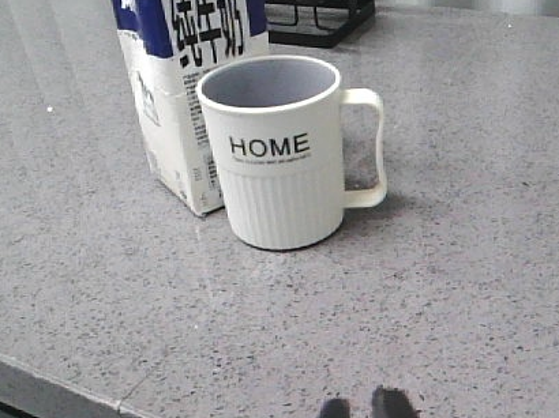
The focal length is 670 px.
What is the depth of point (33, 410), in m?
0.351
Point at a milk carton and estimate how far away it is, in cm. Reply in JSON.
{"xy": [187, 7], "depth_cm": 37.8}
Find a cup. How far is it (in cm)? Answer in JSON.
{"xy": [274, 207], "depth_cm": 38.1}
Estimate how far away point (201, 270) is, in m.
0.397
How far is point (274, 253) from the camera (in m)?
0.406
